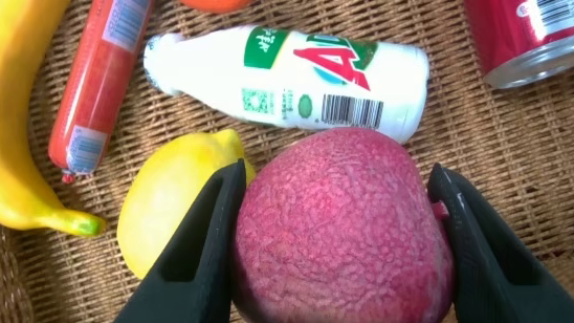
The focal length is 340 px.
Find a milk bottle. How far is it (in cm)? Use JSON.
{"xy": [291, 78], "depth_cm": 16.2}
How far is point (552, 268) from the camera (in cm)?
19.6
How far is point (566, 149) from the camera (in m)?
0.203
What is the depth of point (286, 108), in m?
0.170
